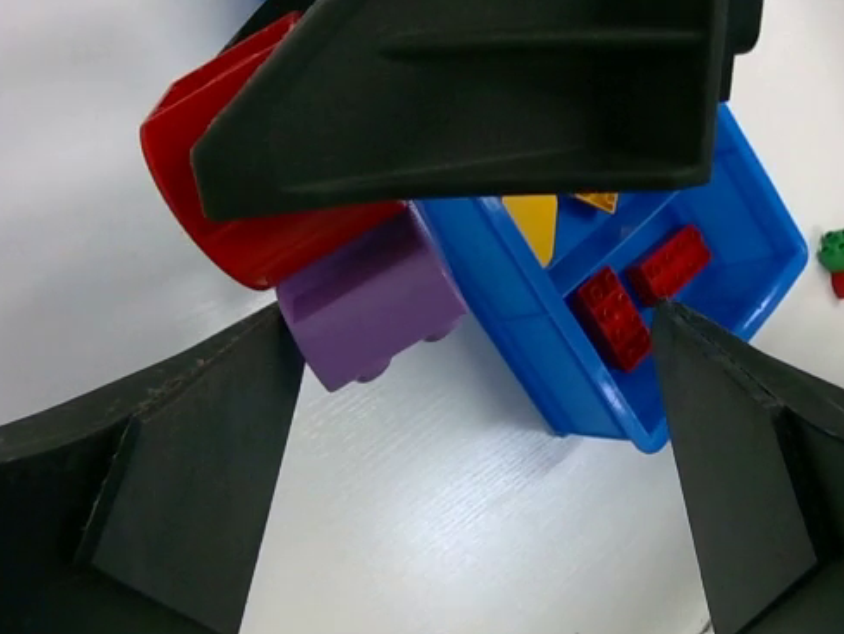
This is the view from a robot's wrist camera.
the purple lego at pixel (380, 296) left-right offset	0.017 meters to the left
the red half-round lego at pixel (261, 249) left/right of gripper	left
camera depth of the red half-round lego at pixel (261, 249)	0.120 meters
